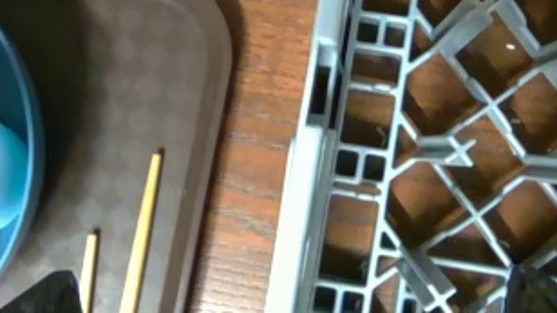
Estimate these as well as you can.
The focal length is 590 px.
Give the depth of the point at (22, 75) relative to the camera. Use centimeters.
About 27.0 centimeters.
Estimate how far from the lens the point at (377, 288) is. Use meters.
Depth: 0.295 meters.
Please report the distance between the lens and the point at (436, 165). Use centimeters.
Roughly 28.5 centimeters from the viewpoint.
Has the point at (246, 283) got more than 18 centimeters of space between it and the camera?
Yep.
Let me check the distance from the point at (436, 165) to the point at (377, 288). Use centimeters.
About 6.7 centimeters.
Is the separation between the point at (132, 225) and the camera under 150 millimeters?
Nope.
